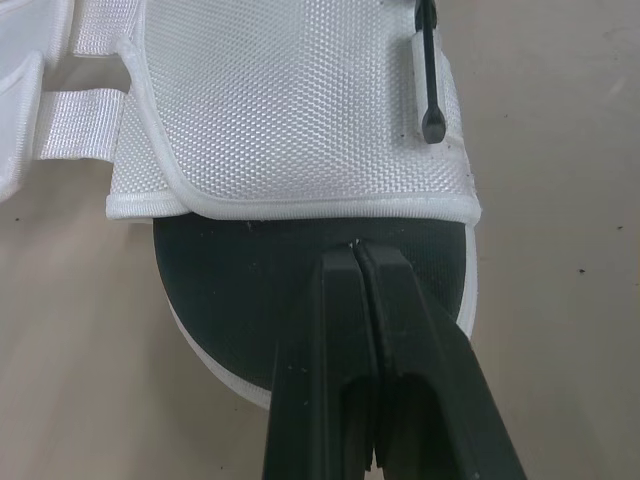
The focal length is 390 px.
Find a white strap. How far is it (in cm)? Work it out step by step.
Location: (78, 122)
Edge pixels: (36, 123), (119, 125)
Size in the image = √((119 − 36)² + (125 − 123)²) = 83 px
Actual size ≈ 2.7 cm
Distance from the camera = focal length × actual size / size in the image = 390 × 2.7 / 83 = 12.7 cm
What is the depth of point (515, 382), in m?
0.092
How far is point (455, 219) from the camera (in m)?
0.098
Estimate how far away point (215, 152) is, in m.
0.108
